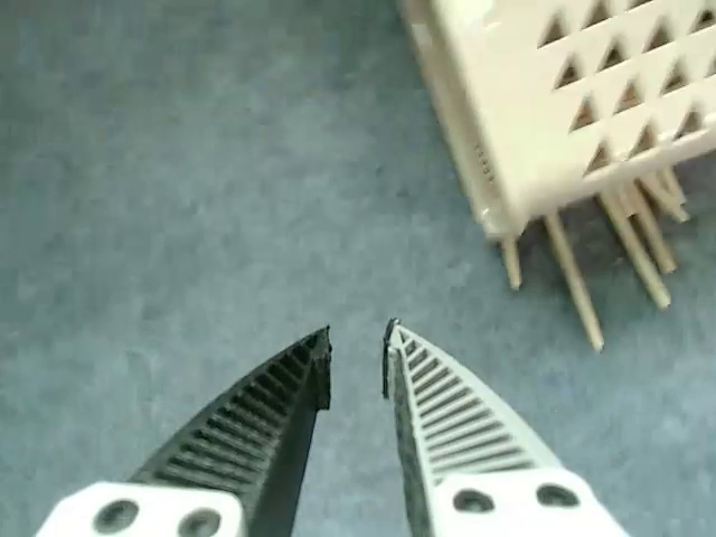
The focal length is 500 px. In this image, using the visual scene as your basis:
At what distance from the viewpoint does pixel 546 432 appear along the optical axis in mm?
258

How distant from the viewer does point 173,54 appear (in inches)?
10.74

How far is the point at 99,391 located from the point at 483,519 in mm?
276

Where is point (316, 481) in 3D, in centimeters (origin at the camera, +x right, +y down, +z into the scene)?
(-2.3, 11.5, 27.5)

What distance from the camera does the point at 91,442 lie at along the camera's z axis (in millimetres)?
292

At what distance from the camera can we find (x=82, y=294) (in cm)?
28.7

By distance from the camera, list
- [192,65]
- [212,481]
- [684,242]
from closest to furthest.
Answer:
[212,481] < [684,242] < [192,65]

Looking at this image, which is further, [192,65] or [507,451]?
[192,65]

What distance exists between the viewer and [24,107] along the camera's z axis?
0.937 feet

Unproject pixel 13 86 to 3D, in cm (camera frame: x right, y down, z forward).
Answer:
(-19.4, -10.3, 28.6)

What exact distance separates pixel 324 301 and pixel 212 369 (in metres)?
0.07

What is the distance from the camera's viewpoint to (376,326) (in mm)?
266

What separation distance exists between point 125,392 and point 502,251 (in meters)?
0.22

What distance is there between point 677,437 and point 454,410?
0.698 feet

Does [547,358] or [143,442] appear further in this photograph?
[143,442]

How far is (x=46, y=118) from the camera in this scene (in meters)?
0.28

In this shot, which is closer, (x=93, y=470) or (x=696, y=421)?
(x=696, y=421)

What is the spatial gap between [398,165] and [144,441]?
20.9 centimetres

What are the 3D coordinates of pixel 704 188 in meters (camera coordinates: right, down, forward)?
(0.166, -0.039, 0.243)

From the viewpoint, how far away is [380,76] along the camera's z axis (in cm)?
26.0

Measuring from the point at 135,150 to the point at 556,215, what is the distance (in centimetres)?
22.5

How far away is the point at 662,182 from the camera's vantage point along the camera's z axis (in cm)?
24.5

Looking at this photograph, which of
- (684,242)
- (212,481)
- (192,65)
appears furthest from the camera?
(192,65)
